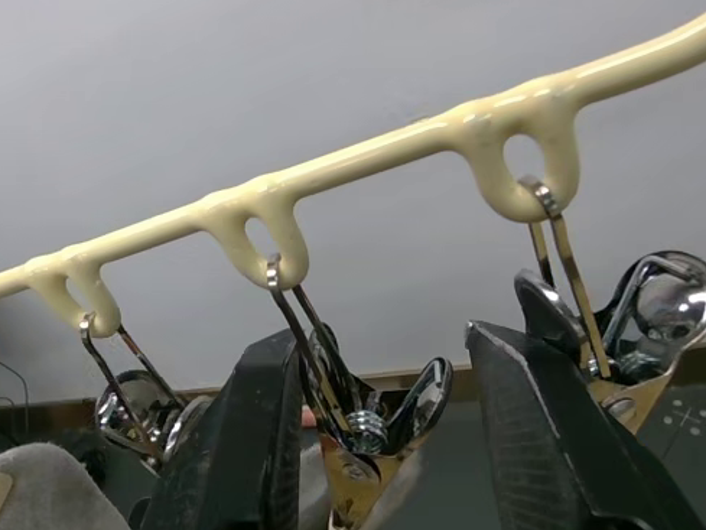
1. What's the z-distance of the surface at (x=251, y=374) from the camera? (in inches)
3.2in
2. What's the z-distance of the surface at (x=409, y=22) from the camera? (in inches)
28.7in
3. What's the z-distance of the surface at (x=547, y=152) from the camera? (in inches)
3.8in
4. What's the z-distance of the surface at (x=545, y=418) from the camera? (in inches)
2.8in
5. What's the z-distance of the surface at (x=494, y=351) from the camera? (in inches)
3.6in
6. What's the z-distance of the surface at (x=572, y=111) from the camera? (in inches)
3.6in
